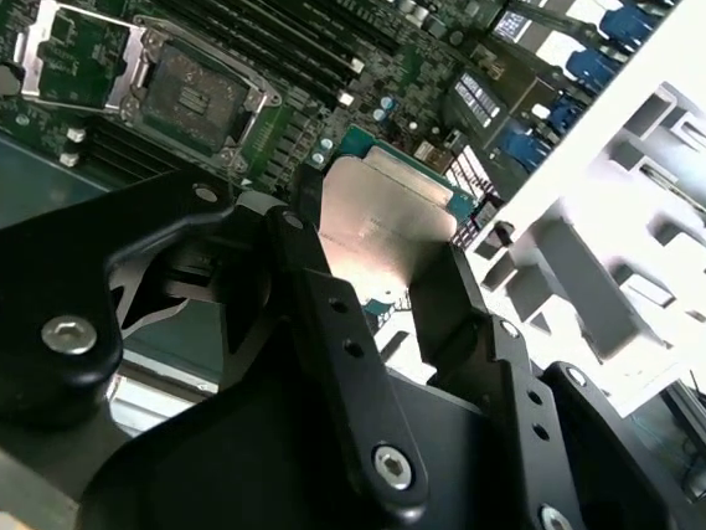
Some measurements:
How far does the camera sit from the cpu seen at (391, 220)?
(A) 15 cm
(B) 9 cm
A
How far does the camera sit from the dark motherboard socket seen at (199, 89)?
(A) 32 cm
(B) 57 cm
A
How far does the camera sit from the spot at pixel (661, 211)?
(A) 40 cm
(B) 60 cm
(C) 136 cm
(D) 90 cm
A
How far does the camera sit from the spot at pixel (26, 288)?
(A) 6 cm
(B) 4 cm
A
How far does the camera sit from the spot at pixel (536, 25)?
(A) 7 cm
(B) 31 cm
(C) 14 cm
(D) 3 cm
B
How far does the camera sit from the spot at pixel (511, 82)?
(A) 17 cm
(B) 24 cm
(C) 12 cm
B
